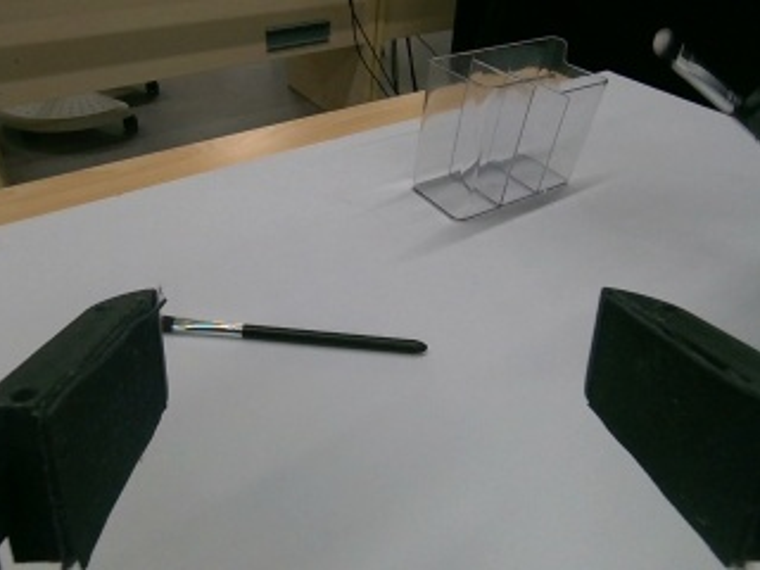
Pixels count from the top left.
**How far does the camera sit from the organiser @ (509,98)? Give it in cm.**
Approx. 33.2 cm

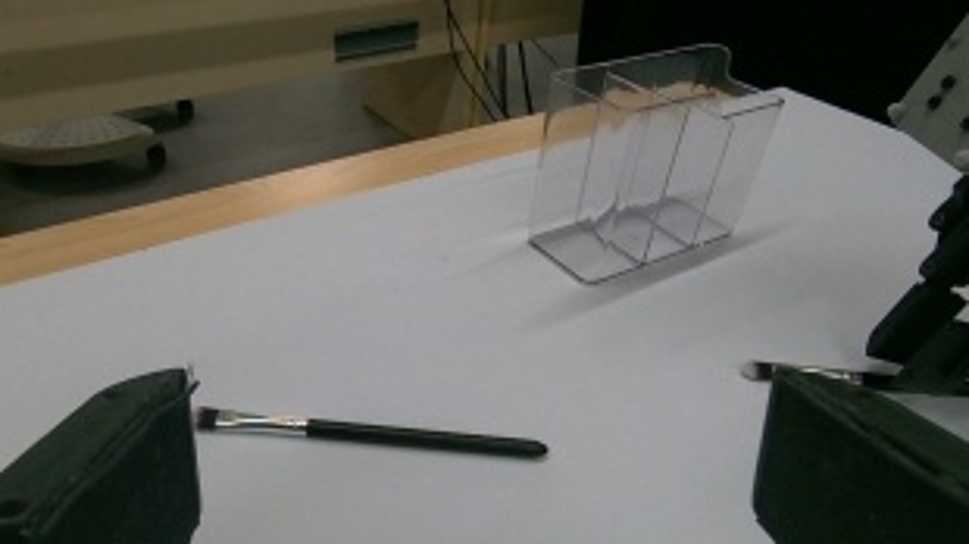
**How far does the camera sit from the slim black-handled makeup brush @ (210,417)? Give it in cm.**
Approx. 30.0 cm

